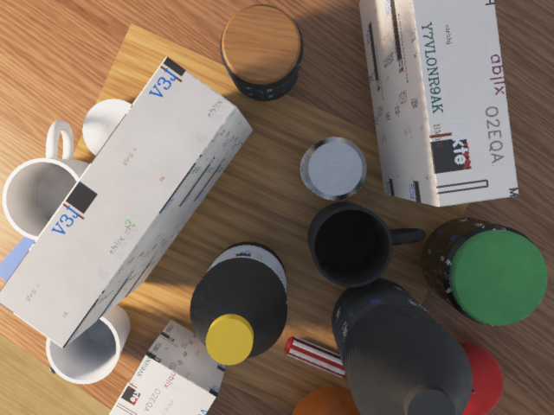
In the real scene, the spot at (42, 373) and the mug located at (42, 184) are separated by 89.1 cm, point to point.
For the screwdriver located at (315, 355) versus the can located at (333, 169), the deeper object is the screwdriver.
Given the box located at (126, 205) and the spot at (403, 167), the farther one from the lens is the spot at (403, 167).
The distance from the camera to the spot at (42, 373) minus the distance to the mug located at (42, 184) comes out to 79.0 cm.
